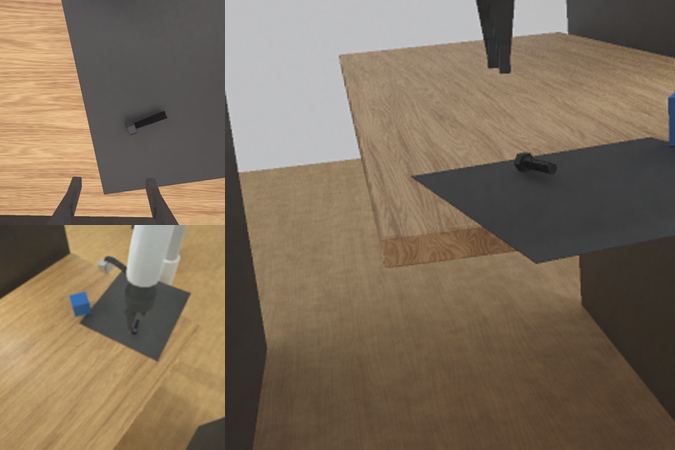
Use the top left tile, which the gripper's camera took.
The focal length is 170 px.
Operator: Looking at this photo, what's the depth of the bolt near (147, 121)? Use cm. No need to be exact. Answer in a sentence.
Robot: The camera sees the bolt near (147, 121) at a depth of 23 cm.
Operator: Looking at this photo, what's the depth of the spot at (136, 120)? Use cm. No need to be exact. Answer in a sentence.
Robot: The camera sees the spot at (136, 120) at a depth of 25 cm.
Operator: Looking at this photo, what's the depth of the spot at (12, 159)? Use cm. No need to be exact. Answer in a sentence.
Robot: The camera sees the spot at (12, 159) at a depth of 26 cm.
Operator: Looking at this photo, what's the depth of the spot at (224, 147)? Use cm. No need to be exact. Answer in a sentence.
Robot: The camera sees the spot at (224, 147) at a depth of 26 cm.
